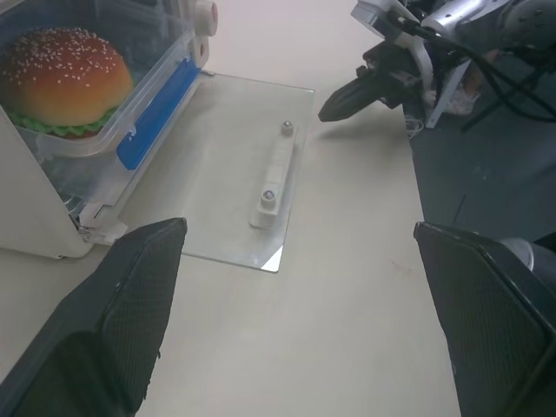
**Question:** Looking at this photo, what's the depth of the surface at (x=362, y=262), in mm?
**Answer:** Looking through the camera, the surface at (x=362, y=262) is about 270 mm away.

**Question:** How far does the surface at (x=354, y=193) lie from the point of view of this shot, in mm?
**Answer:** The surface at (x=354, y=193) appears at a camera distance of 314 mm.

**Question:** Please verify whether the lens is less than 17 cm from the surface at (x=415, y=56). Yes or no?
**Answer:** no

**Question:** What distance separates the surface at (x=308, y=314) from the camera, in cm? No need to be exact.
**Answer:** Looking through the camera, the surface at (x=308, y=314) is about 24 cm away.

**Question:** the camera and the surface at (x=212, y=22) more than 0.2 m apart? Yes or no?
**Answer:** yes

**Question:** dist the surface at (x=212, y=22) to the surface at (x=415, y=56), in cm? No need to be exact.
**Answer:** Taking depth into account, the surface at (x=212, y=22) and the surface at (x=415, y=56) are 20 cm apart.

